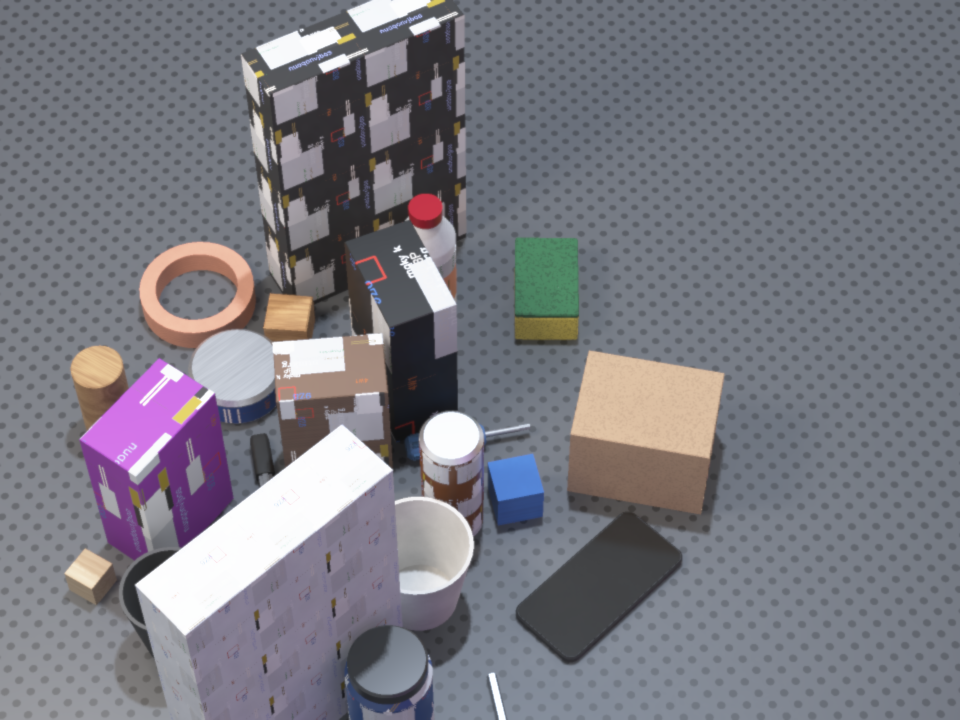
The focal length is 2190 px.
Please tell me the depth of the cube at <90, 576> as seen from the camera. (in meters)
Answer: approximately 1.84 metres
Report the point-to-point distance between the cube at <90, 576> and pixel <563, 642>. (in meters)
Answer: approximately 0.40 metres
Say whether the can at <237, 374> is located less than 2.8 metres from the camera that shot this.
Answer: yes
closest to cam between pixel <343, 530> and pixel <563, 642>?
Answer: pixel <343, 530>
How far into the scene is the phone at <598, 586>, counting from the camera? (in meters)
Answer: approximately 1.86 metres
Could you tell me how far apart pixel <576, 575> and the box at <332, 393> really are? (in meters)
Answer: approximately 0.27 metres
